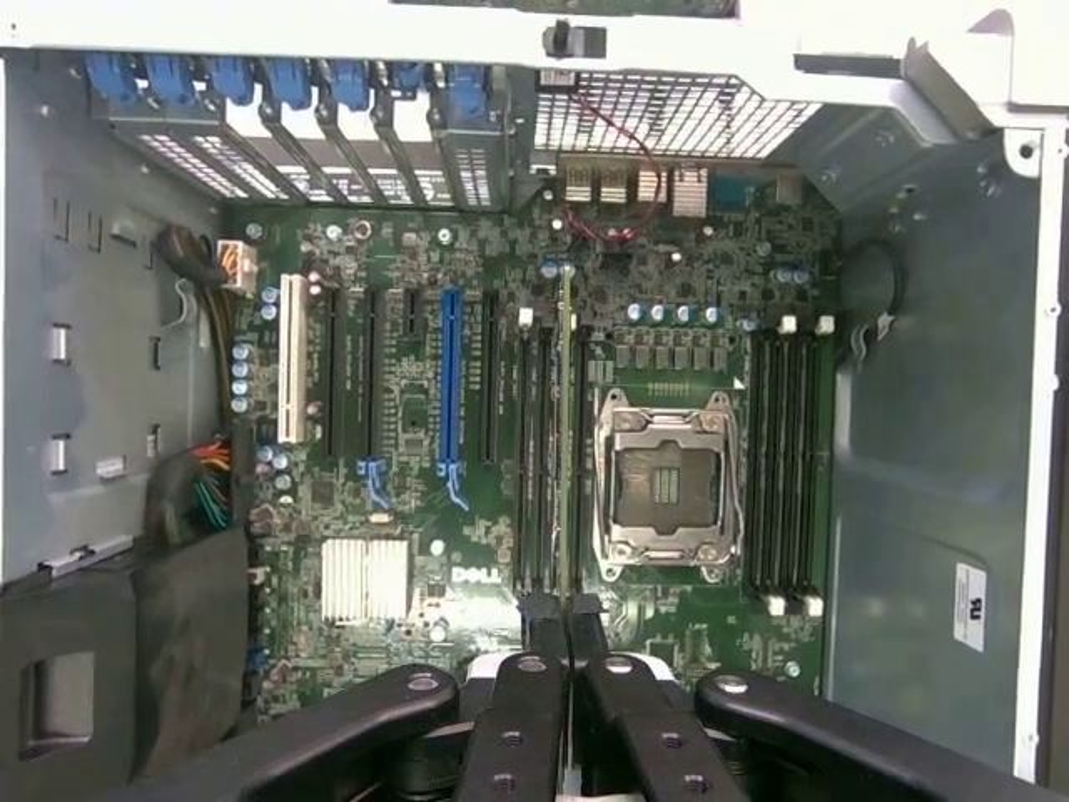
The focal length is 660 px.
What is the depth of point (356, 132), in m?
0.249
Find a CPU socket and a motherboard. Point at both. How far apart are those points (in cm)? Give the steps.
CPU socket: at (665, 483), depth: about 35.5 cm
Motherboard: at (498, 408), depth: about 35.3 cm
Difference in the image plane: about 9.9 cm
Depth difference = 35.5 - 35.3 = 0.2 cm
Total distance = sqrt(difference in the image plane^2 + depth difference^2) = sqrt(9.9^2 + 0.2^2) = 9.9 cm
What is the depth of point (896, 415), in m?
0.309
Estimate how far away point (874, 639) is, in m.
0.318
